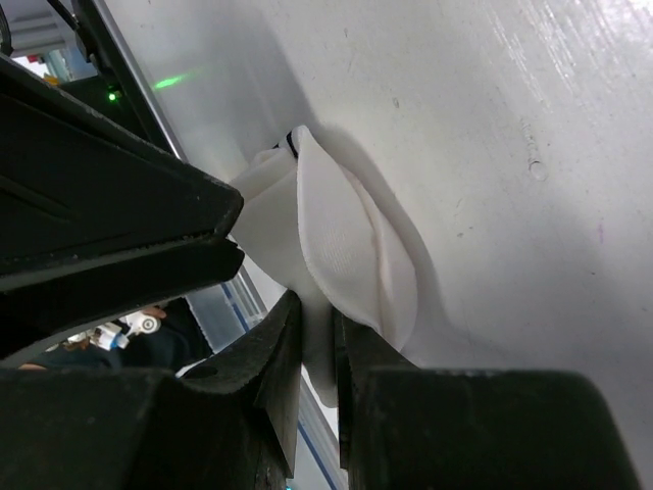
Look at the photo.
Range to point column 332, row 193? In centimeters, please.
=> 11.5 centimeters
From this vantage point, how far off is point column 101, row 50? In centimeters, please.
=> 31.4 centimeters
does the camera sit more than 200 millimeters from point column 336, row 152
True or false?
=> false
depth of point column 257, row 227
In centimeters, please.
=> 13.5 centimeters
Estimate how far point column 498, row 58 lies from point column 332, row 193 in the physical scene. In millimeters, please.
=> 58 millimeters
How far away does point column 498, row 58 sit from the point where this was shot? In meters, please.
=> 0.068 meters
